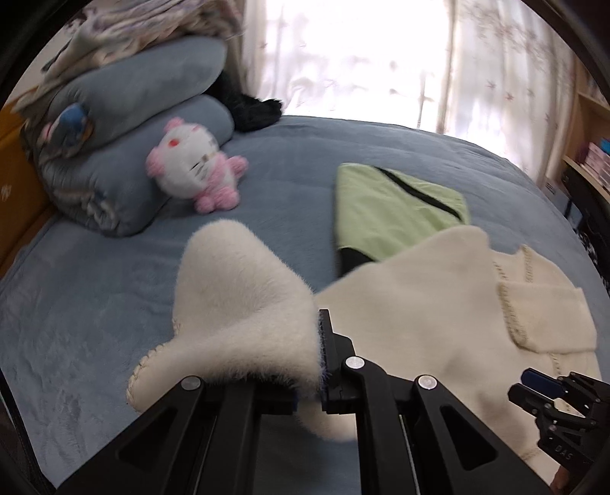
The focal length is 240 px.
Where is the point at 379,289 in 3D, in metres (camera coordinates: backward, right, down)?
(-0.278, 0.094, 0.039)

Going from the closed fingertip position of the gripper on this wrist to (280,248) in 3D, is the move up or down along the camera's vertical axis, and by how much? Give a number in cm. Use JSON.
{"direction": "up", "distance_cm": 5.0}

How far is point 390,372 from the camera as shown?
0.751ft

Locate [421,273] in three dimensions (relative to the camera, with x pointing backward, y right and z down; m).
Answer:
(-0.308, 0.170, 0.023)

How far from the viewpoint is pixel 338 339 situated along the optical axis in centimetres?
9.3

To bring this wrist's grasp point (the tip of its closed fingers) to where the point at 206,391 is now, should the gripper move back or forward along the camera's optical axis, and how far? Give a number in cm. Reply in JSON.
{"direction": "back", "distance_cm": 6.6}

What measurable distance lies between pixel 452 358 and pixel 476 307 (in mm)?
104

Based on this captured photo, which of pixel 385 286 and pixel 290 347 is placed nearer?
pixel 290 347

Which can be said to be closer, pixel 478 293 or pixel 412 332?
pixel 412 332

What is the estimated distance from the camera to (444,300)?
0.280 meters

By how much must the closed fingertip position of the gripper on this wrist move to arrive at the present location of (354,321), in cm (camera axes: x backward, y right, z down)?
(-14.7, 6.3, 4.3)

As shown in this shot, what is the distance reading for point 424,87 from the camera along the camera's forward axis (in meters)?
0.854

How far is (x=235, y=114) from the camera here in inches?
31.39

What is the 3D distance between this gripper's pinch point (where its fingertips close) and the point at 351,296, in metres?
0.173

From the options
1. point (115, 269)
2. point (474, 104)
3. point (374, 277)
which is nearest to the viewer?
point (374, 277)

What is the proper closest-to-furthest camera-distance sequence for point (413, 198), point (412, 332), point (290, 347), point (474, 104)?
point (290, 347) → point (412, 332) → point (413, 198) → point (474, 104)

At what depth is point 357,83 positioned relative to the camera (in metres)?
0.932

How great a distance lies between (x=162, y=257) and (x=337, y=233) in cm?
31.6

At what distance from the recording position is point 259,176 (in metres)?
0.552

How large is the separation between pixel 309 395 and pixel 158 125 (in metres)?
0.609

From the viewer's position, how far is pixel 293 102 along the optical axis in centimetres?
102.8

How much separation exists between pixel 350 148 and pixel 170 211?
573 millimetres

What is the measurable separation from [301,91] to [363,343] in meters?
1.201

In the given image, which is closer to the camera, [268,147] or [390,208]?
[390,208]

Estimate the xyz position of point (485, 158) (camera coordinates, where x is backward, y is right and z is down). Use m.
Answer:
(-0.791, 0.873, -0.474)

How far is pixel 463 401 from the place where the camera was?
19.5 cm

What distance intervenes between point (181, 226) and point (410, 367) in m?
0.467
